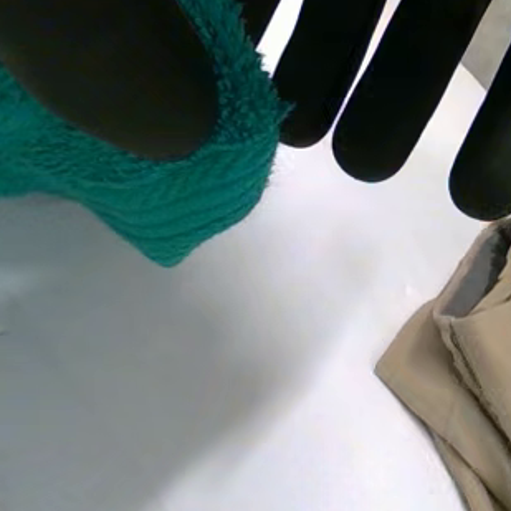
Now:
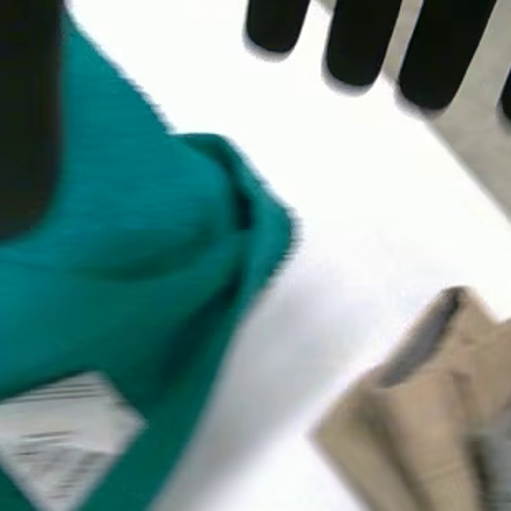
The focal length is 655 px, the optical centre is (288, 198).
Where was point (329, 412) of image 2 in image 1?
[391, 344]
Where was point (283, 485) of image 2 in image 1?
[352, 421]
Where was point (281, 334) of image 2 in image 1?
[336, 264]
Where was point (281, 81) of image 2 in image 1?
hidden
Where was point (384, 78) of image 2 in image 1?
hidden
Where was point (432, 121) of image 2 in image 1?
hidden
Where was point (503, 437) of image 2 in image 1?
out of view
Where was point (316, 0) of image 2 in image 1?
out of view
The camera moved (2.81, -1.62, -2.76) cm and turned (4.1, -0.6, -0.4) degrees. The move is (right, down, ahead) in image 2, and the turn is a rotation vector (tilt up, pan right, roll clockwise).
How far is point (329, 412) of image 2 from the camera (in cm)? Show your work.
In image 1: (391, 344)
Lens distortion: small
Corrected for the turn = (391, 344) rotated by (-4.1, 0.6, 0.4) degrees = (399, 395)
Shift in x = 399 - 329 = 70 px
Pixels from centre = 399 - 288 = 111 px
Depth = (focal length · move right - pixels from centre · move ahead) / shift = (655 · 2.81 - 111 · (-2.76)) / 70 = (1840.55 - (-306.36)) / 70 = 2146.91 / 70 = 30.7 cm
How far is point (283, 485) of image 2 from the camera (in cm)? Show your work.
In image 1: (352, 421)
Lens distortion: small
Corrected for the turn = (352, 421) rotated by (-4.1, 0.6, 0.4) degrees = (359, 475)
Shift in x = 359 - 283 = 76 px
Pixels from centre = 359 - 288 = 71 px
Depth = (focal length · move right - pixels from centre · move ahead) / shift = (655 · 2.81 - 71 · (-2.76)) / 76 = (1840.55 - (-195.96)) / 76 = 2036.51 / 76 = 26.8 cm
